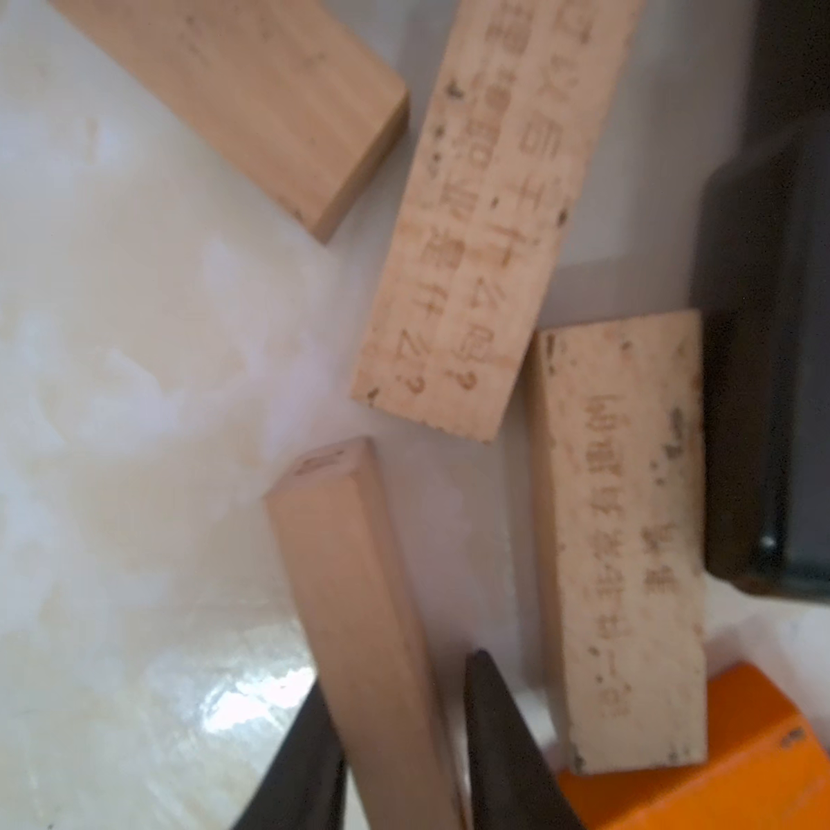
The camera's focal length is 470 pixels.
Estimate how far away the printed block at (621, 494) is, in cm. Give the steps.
Real size: about 7.5 cm
Endpoints: (611, 322), (637, 768)
Apparent size = sqrt((637 - 611)^2 + (768 - 322)^2) = 447 px
Distance from the camera = focal length * real size / apparent size = 470 * 7.5 / 447 = 7.9 cm
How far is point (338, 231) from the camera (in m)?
0.083
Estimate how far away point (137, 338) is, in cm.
8.7
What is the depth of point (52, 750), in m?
0.103
